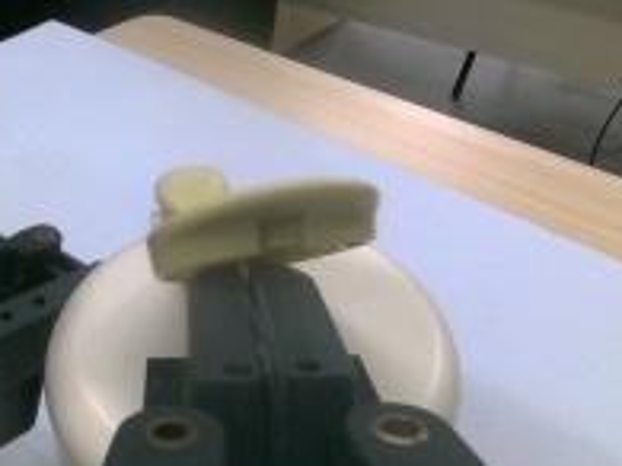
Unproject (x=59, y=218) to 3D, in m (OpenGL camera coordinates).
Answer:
(-0.125, 0.008, -0.329)

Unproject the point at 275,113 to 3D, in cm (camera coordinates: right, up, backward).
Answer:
(-2.5, 7.8, -46.3)

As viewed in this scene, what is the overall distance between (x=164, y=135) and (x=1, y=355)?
10.27 inches

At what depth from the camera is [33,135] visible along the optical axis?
38.8 cm

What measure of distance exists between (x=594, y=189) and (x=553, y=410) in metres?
0.188

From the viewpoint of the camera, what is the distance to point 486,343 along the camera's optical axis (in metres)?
0.287

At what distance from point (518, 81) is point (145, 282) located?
1.795m

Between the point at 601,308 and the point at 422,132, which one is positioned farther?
the point at 422,132

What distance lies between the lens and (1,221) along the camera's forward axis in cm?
32.3

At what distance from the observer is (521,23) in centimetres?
141.2

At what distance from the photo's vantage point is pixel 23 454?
0.738 feet

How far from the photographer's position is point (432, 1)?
1478mm

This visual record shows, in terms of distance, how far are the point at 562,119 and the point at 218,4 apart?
84.4 centimetres

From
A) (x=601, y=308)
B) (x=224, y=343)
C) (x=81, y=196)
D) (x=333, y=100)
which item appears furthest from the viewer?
(x=333, y=100)

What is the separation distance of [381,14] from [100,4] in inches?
28.02

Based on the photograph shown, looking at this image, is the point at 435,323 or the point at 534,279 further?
the point at 534,279

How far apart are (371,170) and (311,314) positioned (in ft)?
0.960

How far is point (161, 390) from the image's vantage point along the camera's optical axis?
0.083 m

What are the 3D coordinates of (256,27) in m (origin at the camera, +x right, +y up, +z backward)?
(-0.114, 0.409, -1.414)

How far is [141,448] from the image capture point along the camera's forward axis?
6.3 cm

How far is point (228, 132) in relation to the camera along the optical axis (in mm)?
401

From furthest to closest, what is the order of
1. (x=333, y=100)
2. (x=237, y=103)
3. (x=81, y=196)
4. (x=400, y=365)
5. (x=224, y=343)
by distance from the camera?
(x=333, y=100) > (x=237, y=103) > (x=81, y=196) > (x=400, y=365) > (x=224, y=343)

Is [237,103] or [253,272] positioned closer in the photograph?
[253,272]
